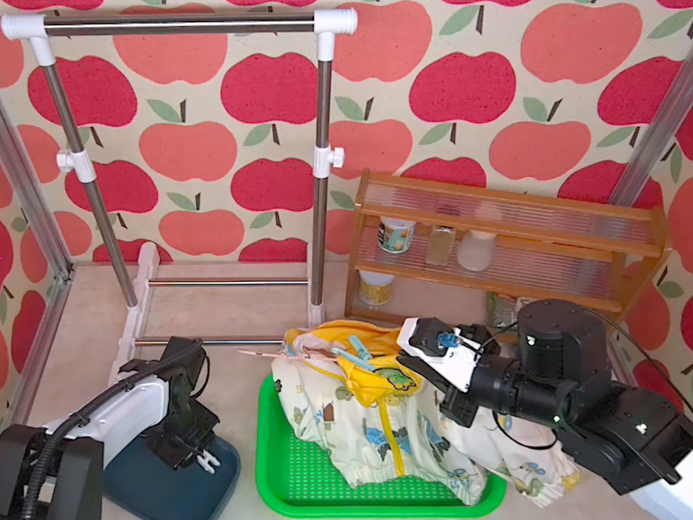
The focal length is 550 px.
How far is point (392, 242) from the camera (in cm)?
101.9
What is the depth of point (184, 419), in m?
0.77
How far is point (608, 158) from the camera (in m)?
1.06
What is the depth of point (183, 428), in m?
0.78
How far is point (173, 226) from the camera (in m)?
1.19
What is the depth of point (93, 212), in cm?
90.5
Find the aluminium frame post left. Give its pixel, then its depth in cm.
(19, 161), 103.8 cm
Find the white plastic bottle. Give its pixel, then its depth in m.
(476, 248), 1.008 m
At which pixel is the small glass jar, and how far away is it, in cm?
(441, 236), 97.0 cm
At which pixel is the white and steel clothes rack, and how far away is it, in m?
(73, 159), 0.820 m
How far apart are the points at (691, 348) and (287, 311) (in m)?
0.73
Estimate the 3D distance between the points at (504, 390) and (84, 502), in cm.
40.6
